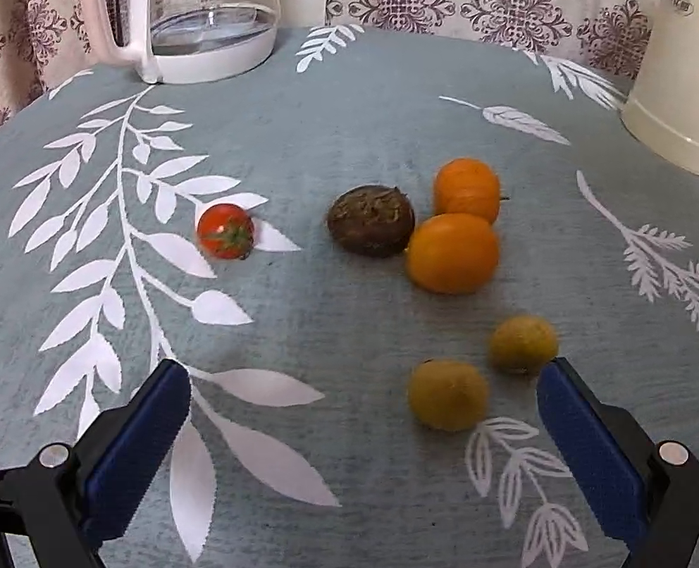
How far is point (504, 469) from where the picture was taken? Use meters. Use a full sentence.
In this image, the depth of point (504, 469) is roughly 0.139 m.
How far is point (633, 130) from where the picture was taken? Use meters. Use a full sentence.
In this image, the depth of point (633, 130) is roughly 0.332 m.
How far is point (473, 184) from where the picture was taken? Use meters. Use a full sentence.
In this image, the depth of point (473, 184) is roughly 0.199 m.
